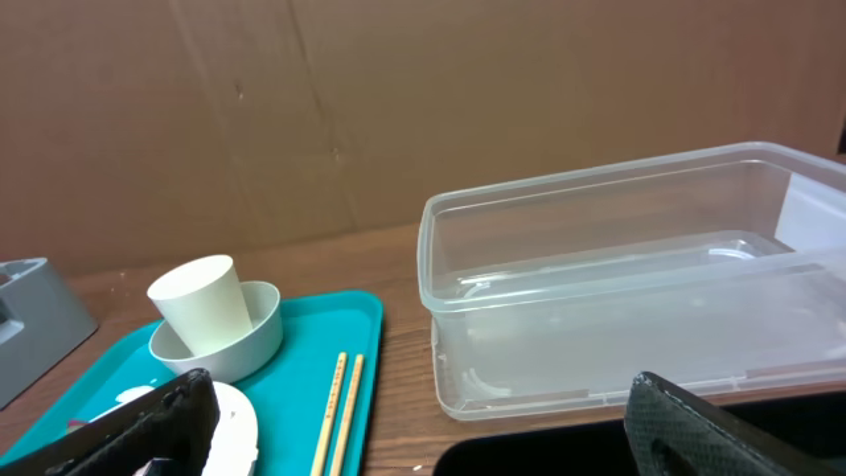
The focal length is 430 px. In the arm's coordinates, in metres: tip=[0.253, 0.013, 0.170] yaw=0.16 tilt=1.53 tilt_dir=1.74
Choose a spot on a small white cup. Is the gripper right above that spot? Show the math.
Small white cup: at (194, 295)
Going straight down, the gripper lands: below the picture
Offset right in the picture ~ -0.217 m
Offset up in the picture ~ 0.236 m
Picture right, in the arm's axes = (cos(yaw), sin(yaw)) = (cos(0.16), sin(0.16)) = (0.987, 0.159)
Picture up, in the arm's axes = (-sin(yaw), cos(yaw)) = (-0.159, 0.987)
Move = offset right * picture right + offset up * picture up = -0.217 * (0.987, 0.159) + 0.236 * (-0.159, 0.987) = (-0.252, 0.198) m
Goal = tip + move = (0.253, 0.013) + (-0.252, 0.198) = (0.001, 0.211) m
Length of the move = sqrt((-0.252)**2 + 0.198**2) = 0.320 m
Lined up (within 0.02 m)? 0.320 >= 0.02, so no
